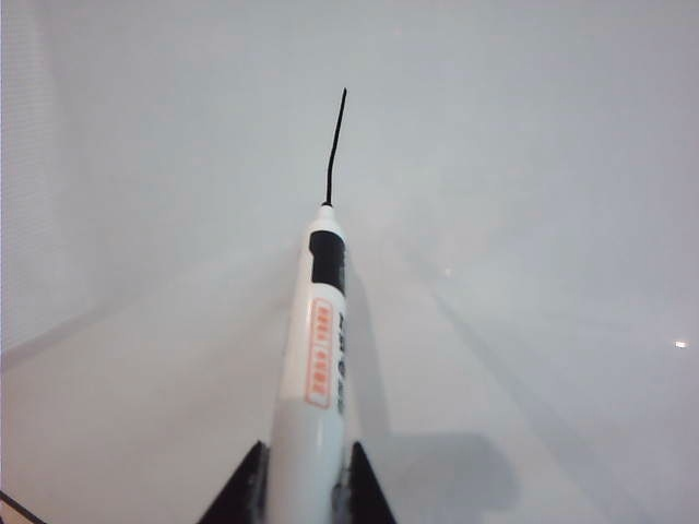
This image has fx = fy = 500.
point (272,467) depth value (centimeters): 9.0
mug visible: 0.
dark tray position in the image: Not visible.
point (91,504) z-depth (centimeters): 45.8
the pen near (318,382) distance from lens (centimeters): 10.1
